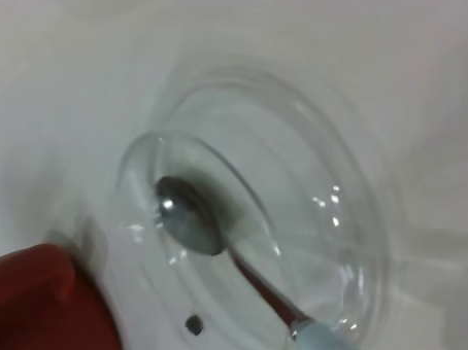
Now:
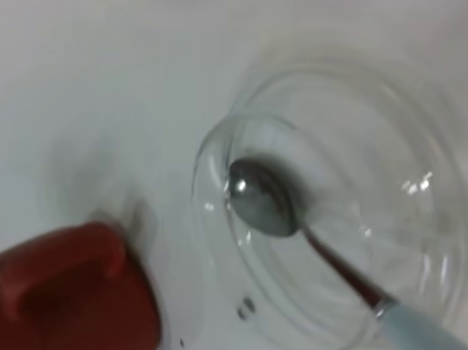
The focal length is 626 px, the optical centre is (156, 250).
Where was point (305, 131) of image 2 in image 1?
[224, 146]
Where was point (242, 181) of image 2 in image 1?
[168, 199]
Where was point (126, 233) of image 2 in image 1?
[80, 252]
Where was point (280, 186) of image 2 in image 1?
[205, 203]
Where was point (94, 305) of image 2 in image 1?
[48, 330]
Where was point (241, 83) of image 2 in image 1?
[162, 101]
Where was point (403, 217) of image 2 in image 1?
[321, 229]
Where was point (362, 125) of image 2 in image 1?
[273, 138]
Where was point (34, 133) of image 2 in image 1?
out of view
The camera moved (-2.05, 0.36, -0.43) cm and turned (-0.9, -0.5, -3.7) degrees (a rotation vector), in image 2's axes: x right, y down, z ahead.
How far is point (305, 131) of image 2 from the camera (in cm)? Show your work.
Same point in image 1: (224, 146)
Lens distortion: small
Corrected for the turn = (224, 146) rotated by (0.9, 0.5, 3.7) degrees = (237, 141)
Shift in x = 237 − 305 = -68 px
Pixels from centre = 237 − 156 = 81 px
Depth = (focal length × move right − pixels from centre × move ahead) / shift = (626 × (-2.05) − 81 × (-0.43)) / (-68) = (-1283.3 − (-34.83)) / (-68) = -1248.47 / (-68) = 18.4 cm
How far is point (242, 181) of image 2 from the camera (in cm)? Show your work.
Same point in image 1: (168, 199)
Lens distortion: small
Corrected for the turn = (168, 199) rotated by (0.9, 0.5, 3.7) degrees = (177, 190)
Shift in x = 177 − 242 = -65 px
Pixels from centre = 177 − 156 = 21 px
Depth = (focal length × move right − pixels from centre × move ahead) / shift = (626 × (-2.05) − 21 × (-0.43)) / (-65) = (-1283.3 − (-9.03)) / (-65) = -1274.27 / (-65) = 19.6 cm
